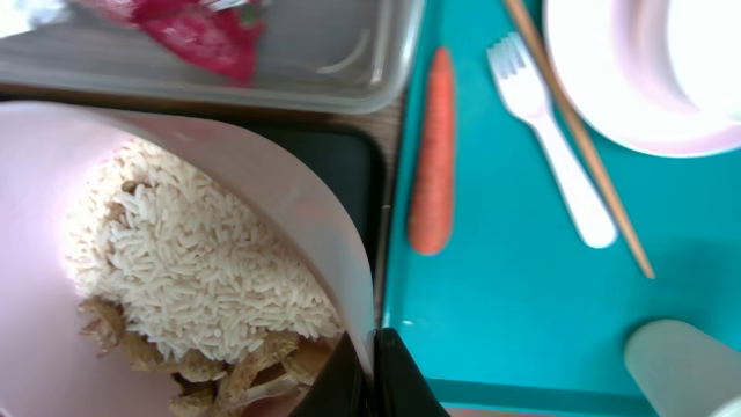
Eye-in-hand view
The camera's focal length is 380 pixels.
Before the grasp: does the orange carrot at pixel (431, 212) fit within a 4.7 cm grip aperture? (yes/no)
yes
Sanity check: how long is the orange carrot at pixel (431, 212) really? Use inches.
It measures roughly 5.1 in.
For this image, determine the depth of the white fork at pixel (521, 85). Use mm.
Close to 233 mm.
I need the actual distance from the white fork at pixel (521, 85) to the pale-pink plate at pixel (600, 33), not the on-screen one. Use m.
The distance is about 0.053 m.
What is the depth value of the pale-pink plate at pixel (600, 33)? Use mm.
That's 223 mm.
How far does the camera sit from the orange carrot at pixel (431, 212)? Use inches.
The camera is 9.4 in from the orange carrot at pixel (431, 212).
